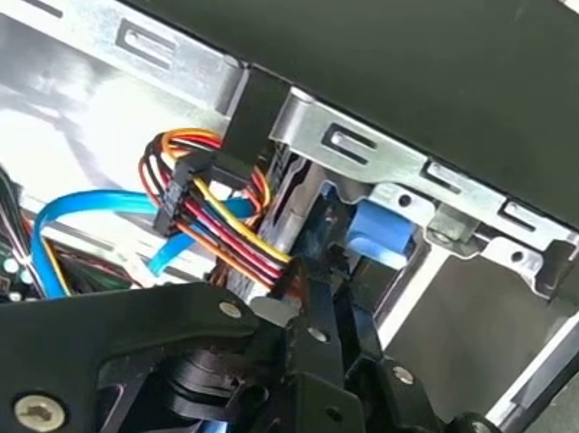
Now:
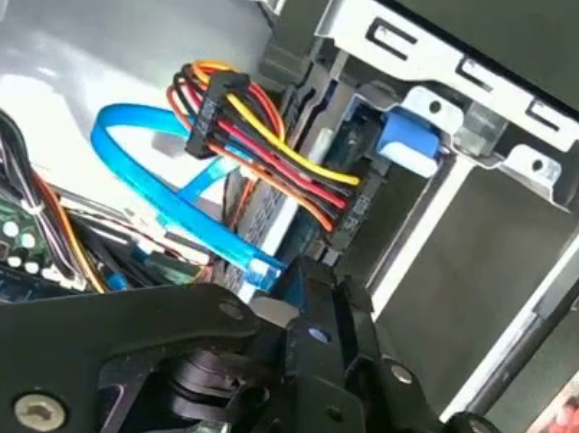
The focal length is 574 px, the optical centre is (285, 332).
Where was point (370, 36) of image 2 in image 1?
[327, 141]
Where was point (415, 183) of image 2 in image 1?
[388, 273]
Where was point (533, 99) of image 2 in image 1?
[506, 201]
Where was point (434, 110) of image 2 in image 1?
[403, 203]
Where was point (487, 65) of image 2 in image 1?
[453, 169]
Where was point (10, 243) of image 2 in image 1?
[11, 279]
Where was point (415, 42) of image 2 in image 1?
[375, 146]
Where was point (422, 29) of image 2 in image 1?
[382, 134]
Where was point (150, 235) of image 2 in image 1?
[142, 282]
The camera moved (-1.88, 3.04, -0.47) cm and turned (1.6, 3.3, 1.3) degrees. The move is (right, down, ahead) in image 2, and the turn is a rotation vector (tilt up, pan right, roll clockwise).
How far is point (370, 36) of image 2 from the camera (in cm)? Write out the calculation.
In image 1: (327, 141)
Lens distortion: small
With the camera's turn undone = (327, 141) rotated by (-1.6, -3.3, -1.3) degrees = (290, 159)
Disparity in y = 159 − 36 = 123 px
Pixels from centre = 159 − 332 = -173 px
Depth = (focal length × move down − pixels from centre × move ahead) ÷ disparity = (574 × 3.04 − (-173) × (-0.47)) ÷ 123 = (1744.96 − 81.31) ÷ 123 = 1663.65 ÷ 123 = 13.5 cm
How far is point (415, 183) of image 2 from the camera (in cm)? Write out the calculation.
In image 1: (388, 273)
Lens distortion: small
With the camera's turn undone = (388, 273) rotated by (-1.6, -3.3, -1.3) degrees = (353, 288)
Disparity in y = 288 − 183 = 105 px
Pixels from centre = 288 − 332 = -44 px
Depth = (focal length × move down − pixels from centre × move ahead) ÷ disparity = (574 × 3.04 − (-44) × (-0.47)) ÷ 105 = (1744.96 − 20.68) ÷ 105 = 1724.28 ÷ 105 = 16.4 cm
